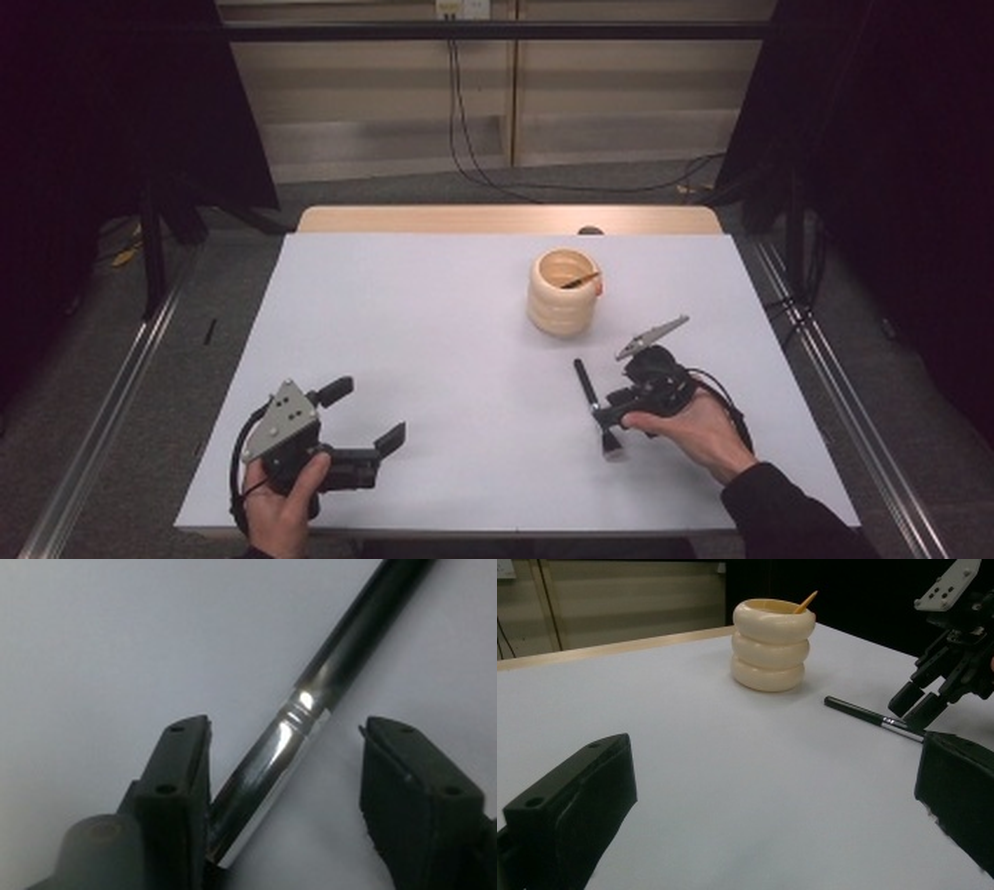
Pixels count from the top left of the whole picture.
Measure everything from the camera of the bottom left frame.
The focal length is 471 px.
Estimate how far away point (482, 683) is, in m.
0.117
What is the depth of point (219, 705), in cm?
13.0
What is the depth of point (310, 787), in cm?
12.1
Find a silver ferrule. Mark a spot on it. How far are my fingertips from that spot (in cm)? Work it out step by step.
Where the fingertips would meet: at (282, 751), depth ≈ 11.2 cm
Silver ferrule: at (271, 780), depth ≈ 11.4 cm
Forward = object depth - fingertip depth = 11.4 - 11.2 = 0.2 cm
Right of the fingertips ≈ -0.3 cm
Down from the fingertips ≈ 0.7 cm
Straight-line distance = √(forward² + right² + down²) = √(0.2² + (-0.3)² + 0.7²) = 0.8 cm
